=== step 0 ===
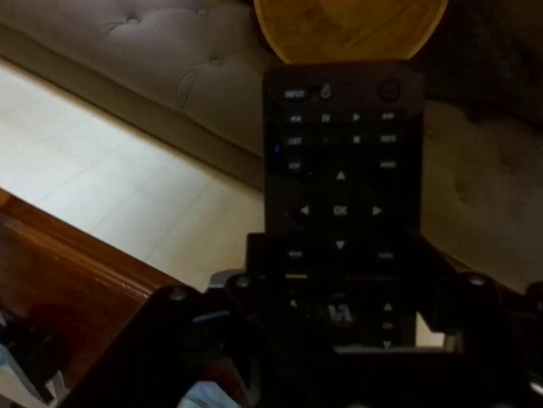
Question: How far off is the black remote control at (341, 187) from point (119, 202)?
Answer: 52.0 centimeters

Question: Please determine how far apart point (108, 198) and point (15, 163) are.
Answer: 13.8 centimeters

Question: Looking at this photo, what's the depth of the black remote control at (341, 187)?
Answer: 14.4 centimeters

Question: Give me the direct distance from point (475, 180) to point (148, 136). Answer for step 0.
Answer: 58.7 centimeters

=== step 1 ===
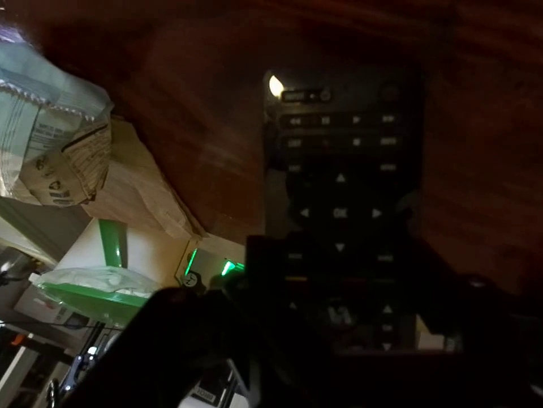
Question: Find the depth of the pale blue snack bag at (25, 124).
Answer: 19.8 centimeters

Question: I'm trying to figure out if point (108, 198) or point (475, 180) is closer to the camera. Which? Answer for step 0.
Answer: point (108, 198)

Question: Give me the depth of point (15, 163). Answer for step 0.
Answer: 58.3 centimeters

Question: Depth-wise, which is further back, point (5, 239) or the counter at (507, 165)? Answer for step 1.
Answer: point (5, 239)

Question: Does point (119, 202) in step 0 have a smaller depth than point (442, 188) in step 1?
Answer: no

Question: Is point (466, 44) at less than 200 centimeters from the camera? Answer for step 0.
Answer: yes

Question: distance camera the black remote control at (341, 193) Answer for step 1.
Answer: 15.5 centimeters

